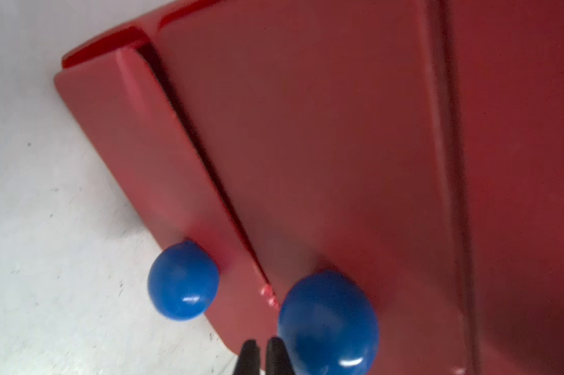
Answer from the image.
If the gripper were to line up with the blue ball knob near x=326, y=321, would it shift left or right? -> Looks like right.
